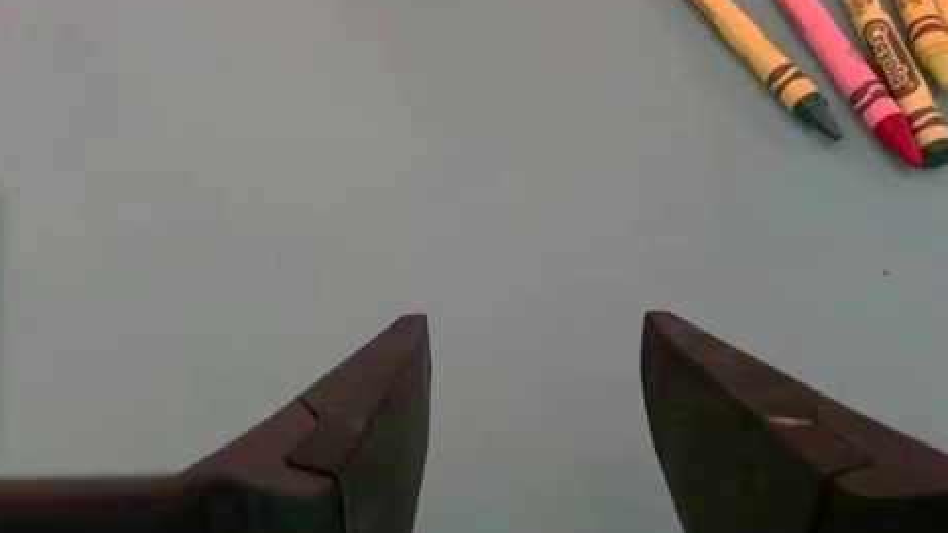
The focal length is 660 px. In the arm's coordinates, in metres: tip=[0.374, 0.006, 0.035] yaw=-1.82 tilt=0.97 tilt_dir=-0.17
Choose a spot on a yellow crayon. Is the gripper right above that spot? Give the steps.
Yellow crayon: at (926, 29)
Where the gripper would land: (542, 428)
Offset right in the image: about 0.115 m
Offset up in the image: about 0.108 m
Image right, in the arm's axes = (cos(yaw), sin(yaw)) = (cos(-1.82), sin(-1.82)) = (-0.247, -0.969)
Image up, in the arm's axes = (-sin(yaw), cos(yaw)) = (0.969, -0.247)
Move = offset right * image right + offset up * image up = 0.115 * (-0.247, -0.969) + 0.108 * (0.969, -0.247) = (0.076, -0.138) m
Target = tip + move = (0.374, 0.006) + (0.076, -0.138) = (0.450, -0.132) m
Length of the move = sqrt(0.076^2 + (-0.138)^2) = 0.158 m
Lined up (within 0.02 m)? 0.158 >= 0.02, so no
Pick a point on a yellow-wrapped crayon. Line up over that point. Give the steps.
Yellow-wrapped crayon: at (890, 53)
Where the gripper would land: (542, 428)
Offset right in the image: about 0.102 m
Offset up in the image: about 0.099 m
Image right, in the arm's axes = (cos(yaw), sin(yaw)) = (cos(-1.82), sin(-1.82)) = (-0.247, -0.969)
Image up, in the arm's axes = (-sin(yaw), cos(yaw)) = (0.969, -0.247)
Move = offset right * image right + offset up * image up = 0.102 * (-0.247, -0.969) + 0.099 * (0.969, -0.247) = (0.071, -0.123) m
Target = tip + move = (0.374, 0.006) + (0.071, -0.123) = (0.445, -0.117) m
Length of the move = sqrt(0.071^2 + (-0.123)^2) = 0.142 m
Lined up before the move (within 0.02 m)? 0.142 >= 0.02, so no
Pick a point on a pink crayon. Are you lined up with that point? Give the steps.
Pink crayon: at (849, 70)
Where the gripper would land: (542, 428)
Offset right in the image: about 0.090 m
Offset up in the image: about 0.094 m
Image right, in the arm's axes = (cos(yaw), sin(yaw)) = (cos(-1.82), sin(-1.82)) = (-0.247, -0.969)
Image up, in the arm's axes = (-sin(yaw), cos(yaw)) = (0.969, -0.247)
Move = offset right * image right + offset up * image up = 0.090 * (-0.247, -0.969) + 0.094 * (0.969, -0.247) = (0.069, -0.110) m
Target = tip + move = (0.374, 0.006) + (0.069, -0.110) = (0.443, -0.104) m
Length of the move = sqrt(0.069^2 + (-0.110)^2) = 0.130 m
Lined up (within 0.02 m)? 0.130 >= 0.02, so no
